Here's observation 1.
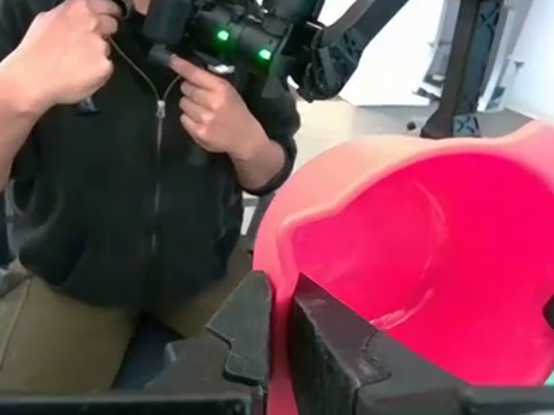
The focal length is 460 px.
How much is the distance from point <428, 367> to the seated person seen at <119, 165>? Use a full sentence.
Between point <428, 367> and the seated person seen at <119, 165>, the distance is 63.5 cm.
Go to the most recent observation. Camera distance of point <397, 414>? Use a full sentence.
The distance from the camera to point <397, 414> comes out to 4.6 cm.
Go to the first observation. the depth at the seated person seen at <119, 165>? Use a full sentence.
The scene depth at the seated person seen at <119, 165> is 64.3 cm.
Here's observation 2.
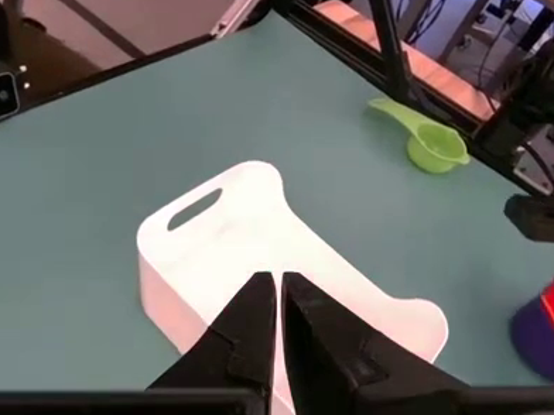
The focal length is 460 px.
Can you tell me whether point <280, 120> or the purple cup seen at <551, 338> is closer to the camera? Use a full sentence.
Out of point <280, 120> and the purple cup seen at <551, 338>, closest to the camera is the purple cup seen at <551, 338>.
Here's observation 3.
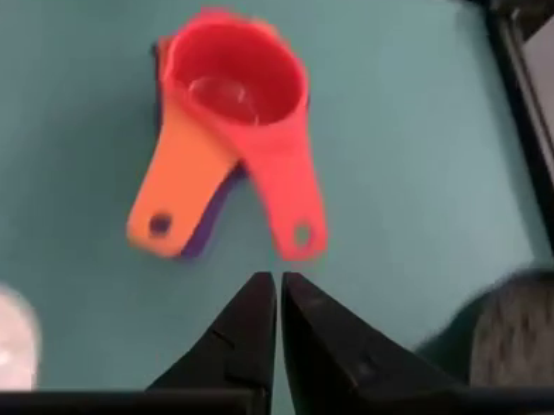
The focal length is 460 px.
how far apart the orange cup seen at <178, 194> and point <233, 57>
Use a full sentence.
The distance separating the orange cup seen at <178, 194> and point <233, 57> is roughly 9.1 cm.
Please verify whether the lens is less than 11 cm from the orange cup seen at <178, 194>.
no
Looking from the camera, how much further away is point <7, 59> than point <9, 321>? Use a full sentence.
Measured from the camera, point <7, 59> sits behind point <9, 321> by 12.6 cm.
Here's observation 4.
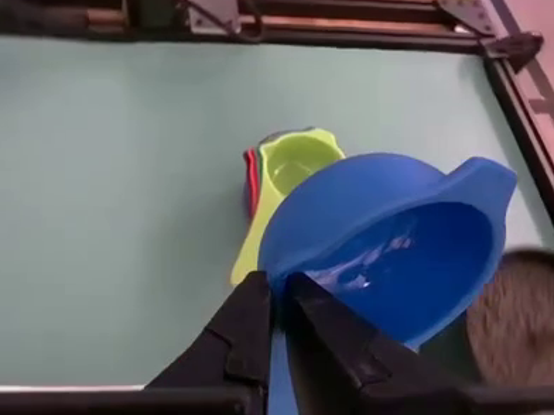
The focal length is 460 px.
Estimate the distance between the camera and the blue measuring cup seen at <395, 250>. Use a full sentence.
From where the picture was taken, the blue measuring cup seen at <395, 250> is about 14.0 cm away.
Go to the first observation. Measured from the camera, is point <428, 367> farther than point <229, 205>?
no
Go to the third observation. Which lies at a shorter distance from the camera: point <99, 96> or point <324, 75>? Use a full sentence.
Between point <99, 96> and point <324, 75>, the lens is nearest to point <99, 96>.
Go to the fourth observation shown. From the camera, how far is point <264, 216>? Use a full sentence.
In camera coordinates, point <264, 216> has a depth of 31.7 cm.
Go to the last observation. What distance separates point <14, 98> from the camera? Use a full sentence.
The z-distance from the camera to point <14, 98> is 38.9 cm.
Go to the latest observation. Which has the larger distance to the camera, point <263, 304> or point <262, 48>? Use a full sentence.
Seen from the camera, of point <263, 304> and point <262, 48> the further one is point <262, 48>.
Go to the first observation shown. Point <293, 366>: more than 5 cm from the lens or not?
yes
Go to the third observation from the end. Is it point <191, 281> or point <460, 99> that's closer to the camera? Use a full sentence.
Weighing point <191, 281> against point <460, 99> for camera distance, the nearer is point <191, 281>.
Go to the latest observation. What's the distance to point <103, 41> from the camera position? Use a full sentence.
Looking through the camera, point <103, 41> is about 43.8 cm away.
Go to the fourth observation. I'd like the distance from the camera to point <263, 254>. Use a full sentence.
The distance from the camera to point <263, 254> is 11.0 cm.
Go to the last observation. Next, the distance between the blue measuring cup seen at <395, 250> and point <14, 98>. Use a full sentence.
The actual distance between the blue measuring cup seen at <395, 250> and point <14, 98> is close to 38.0 cm.
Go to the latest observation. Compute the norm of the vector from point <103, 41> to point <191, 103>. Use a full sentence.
From point <103, 41> to point <191, 103> it is 11.1 cm.
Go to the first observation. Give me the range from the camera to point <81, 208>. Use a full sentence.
The range from the camera to point <81, 208> is 65.8 cm.
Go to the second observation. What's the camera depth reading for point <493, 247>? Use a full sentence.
Seen from the camera, point <493, 247> lies at a depth of 51.6 cm.
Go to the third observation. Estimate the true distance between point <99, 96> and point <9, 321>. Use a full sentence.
A straight line from point <99, 96> to point <9, 321> would be 17.1 cm long.
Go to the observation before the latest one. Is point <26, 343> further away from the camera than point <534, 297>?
no
